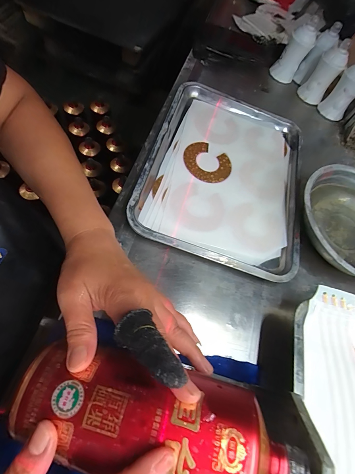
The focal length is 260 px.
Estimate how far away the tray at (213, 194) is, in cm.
43.2
